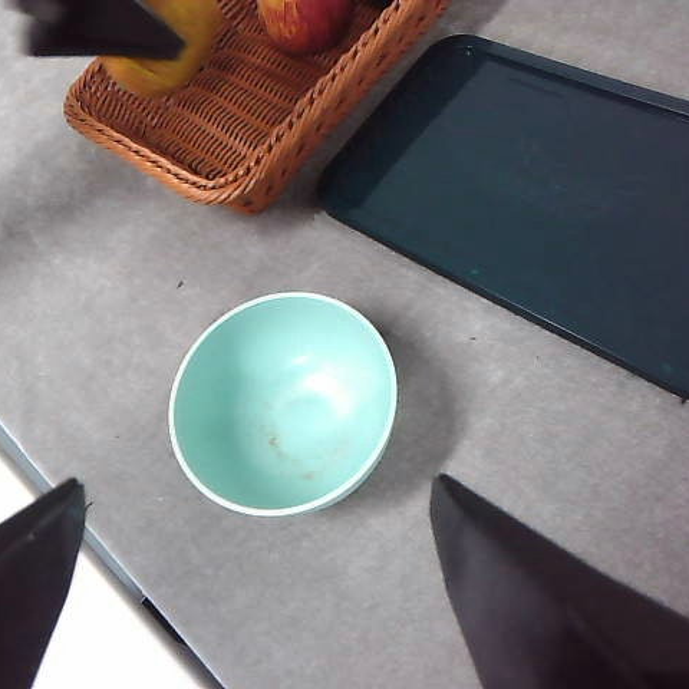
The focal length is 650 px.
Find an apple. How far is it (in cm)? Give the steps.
Position in the image: (300, 27)
Endpoints: (264, 27), (346, 27)
Size in pixels = 346 - 264 = 82 px
True size ≈ 5.8 cm
Depth = focal length * true size / size in pixels = 650 * 5.8 / 82 = 46.0 cm
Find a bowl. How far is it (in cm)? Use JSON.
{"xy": [284, 398], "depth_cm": 38.4}
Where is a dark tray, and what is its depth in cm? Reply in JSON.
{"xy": [540, 180], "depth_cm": 38.7}
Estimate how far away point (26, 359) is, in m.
0.47
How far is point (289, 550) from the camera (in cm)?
34.7
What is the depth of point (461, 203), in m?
0.40
